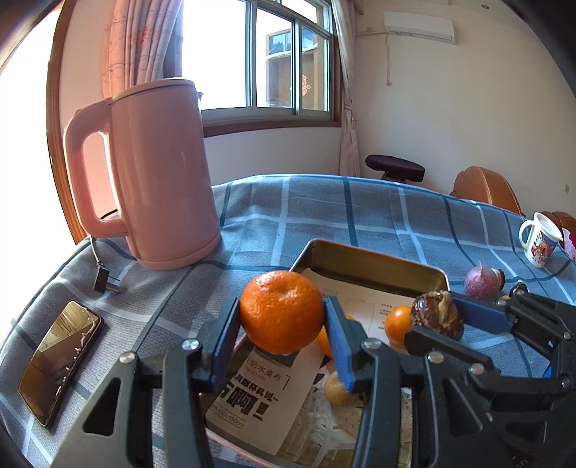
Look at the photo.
Relative to the camera, point (x=196, y=226) is deeper than the dimpled bright mandarin seen at (x=281, y=311) by 162 millimeters.
Straight-line distance, point (x=342, y=119) to the dimpled bright mandarin seen at (x=281, y=311): 2429 millimeters.
Seen from the camera, point (x=127, y=322) lies at a depth of 176 millimeters.
From the lens, point (x=192, y=279) is about 232 millimeters away.
Of point (x=385, y=230) and point (x=150, y=88), the more distant from the viewpoint is point (x=385, y=230).
